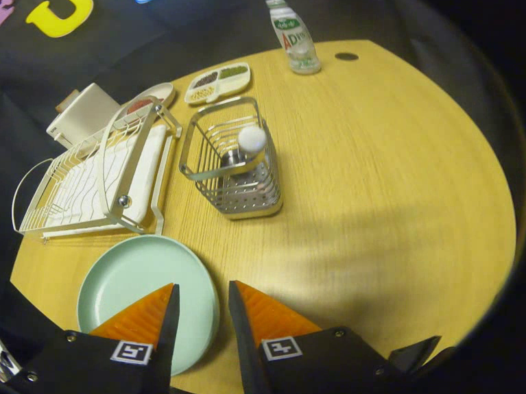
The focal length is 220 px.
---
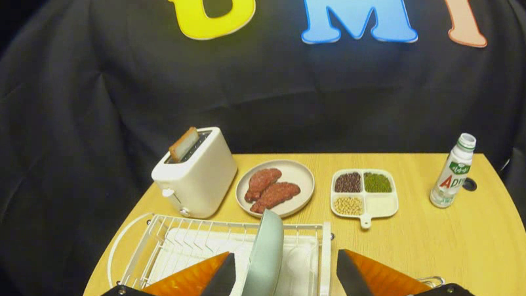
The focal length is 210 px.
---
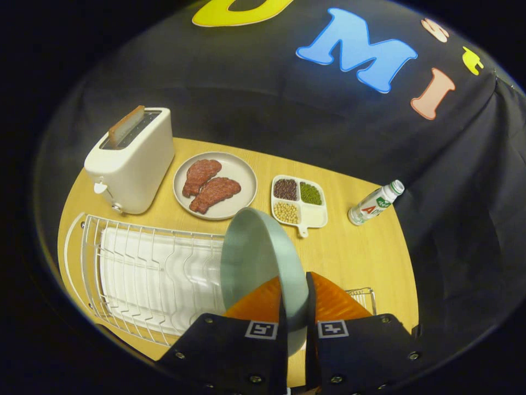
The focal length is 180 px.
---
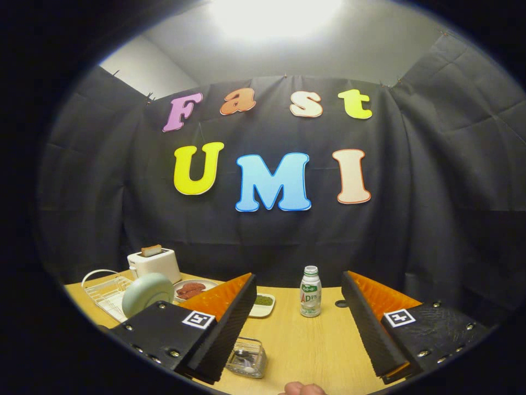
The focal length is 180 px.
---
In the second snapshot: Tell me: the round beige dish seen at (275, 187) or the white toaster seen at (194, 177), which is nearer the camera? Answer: The white toaster.
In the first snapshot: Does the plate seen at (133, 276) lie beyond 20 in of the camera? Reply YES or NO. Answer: NO.
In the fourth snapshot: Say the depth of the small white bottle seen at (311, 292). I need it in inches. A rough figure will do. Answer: 16 in.
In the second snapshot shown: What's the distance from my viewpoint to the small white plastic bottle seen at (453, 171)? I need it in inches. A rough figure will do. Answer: 12 in.
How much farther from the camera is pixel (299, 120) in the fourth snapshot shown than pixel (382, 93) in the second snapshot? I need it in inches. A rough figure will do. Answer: 9 in.
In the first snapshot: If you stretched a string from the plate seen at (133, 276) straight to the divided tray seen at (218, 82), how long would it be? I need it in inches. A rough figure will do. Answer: 18 in.
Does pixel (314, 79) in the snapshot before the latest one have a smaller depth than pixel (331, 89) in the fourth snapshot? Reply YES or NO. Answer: YES.
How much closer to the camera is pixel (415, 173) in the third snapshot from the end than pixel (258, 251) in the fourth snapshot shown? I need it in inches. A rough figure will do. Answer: 13 in.
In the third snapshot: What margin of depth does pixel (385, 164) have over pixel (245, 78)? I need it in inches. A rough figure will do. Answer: 11 in.
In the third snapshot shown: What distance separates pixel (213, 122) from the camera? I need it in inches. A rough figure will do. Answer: 22 in.
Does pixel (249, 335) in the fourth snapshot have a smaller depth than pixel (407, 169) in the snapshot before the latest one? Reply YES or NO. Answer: YES.
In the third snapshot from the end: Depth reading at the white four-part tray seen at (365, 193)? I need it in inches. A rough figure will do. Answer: 17 in.
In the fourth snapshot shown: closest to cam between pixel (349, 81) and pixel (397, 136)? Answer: Pixel (397, 136).
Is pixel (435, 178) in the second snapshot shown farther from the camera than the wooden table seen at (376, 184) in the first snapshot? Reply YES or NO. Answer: YES.
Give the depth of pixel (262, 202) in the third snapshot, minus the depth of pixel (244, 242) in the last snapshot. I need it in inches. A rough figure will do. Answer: -14 in.
